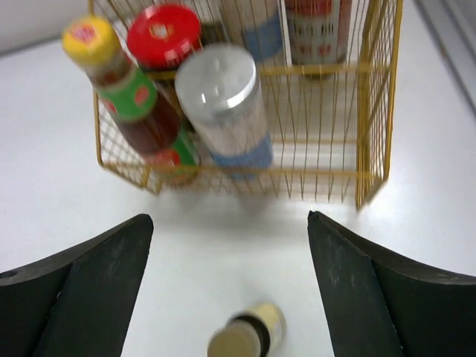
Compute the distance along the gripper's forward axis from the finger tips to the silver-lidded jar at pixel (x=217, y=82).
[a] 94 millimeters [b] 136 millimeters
[a]
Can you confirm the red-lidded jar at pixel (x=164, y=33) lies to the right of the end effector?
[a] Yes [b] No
[b]
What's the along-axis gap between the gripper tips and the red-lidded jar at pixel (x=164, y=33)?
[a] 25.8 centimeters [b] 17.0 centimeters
[b]
